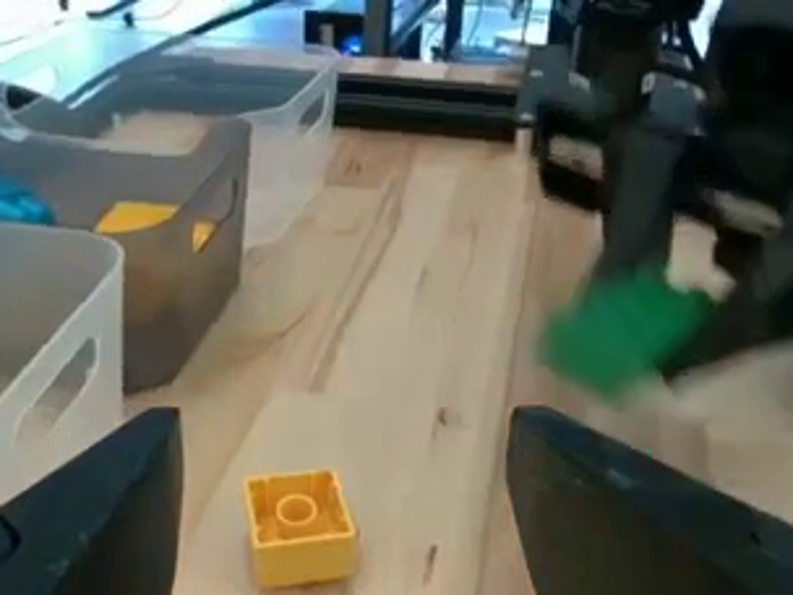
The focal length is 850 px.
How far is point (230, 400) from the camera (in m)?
0.362
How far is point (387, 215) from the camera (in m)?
0.511
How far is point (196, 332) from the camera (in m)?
0.391
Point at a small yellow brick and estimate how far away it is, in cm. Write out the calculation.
Position in the image: (298, 528)
Edges: (295, 473), (307, 585)
Apparent size = √((307 − 295)² + (585 − 473)²) = 113 px
Physical size ≈ 3.7 cm
Distance = focal length × physical size ÷ apparent size = 850 × 3.7 ÷ 113 = 27.8 cm
